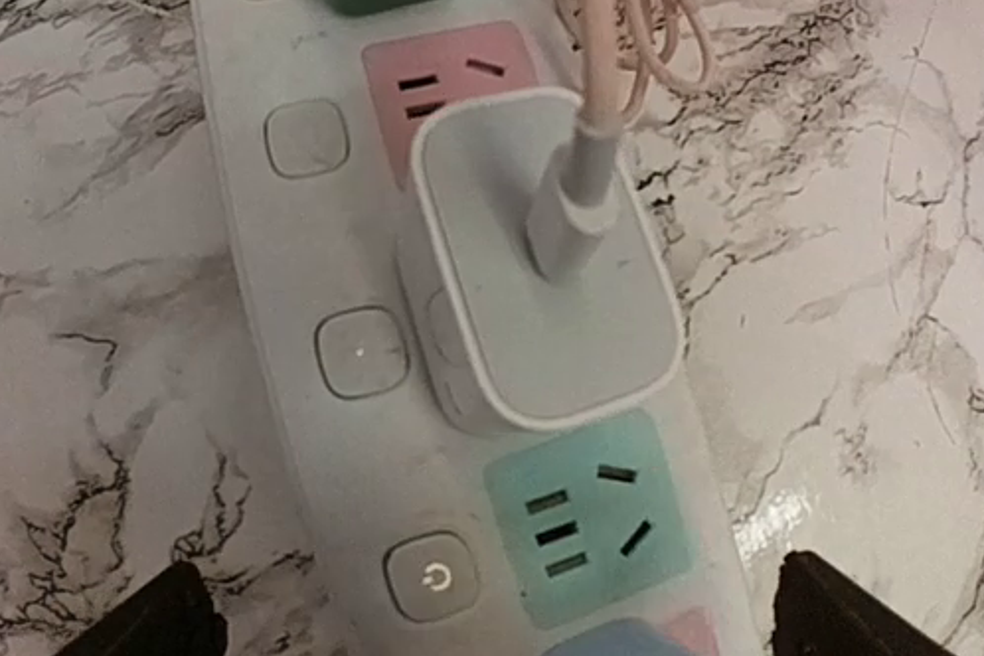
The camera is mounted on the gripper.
Operator: Cropping in from just one edge, from which edge, bottom or top, would the white power strip at column 240, row 68 survive longer than the white plug at column 544, row 267? Answer in JSON.
Robot: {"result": "bottom"}
Operator: Name the side of the white plug at column 544, row 267 where the white power strip at column 240, row 68 is, right or left. Answer in JSON.
Robot: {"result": "left"}
Operator: Starting at the white power strip at column 240, row 68 and applying the offset to the white plug at column 544, row 267 twice, on which side of the white plug at column 544, row 267 do you land, right or left? Answer in JSON.
Robot: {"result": "right"}
Operator: If someone denied that the white plug at column 544, row 267 is nearer the camera than the white power strip at column 240, row 68, would they be right or wrong? Answer in JSON.
Robot: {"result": "wrong"}
Operator: Reading the photo row by row from the top, which of the white power strip at column 240, row 68 or the white plug at column 544, row 267 would you reach first? Answer in JSON.
Robot: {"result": "the white power strip"}
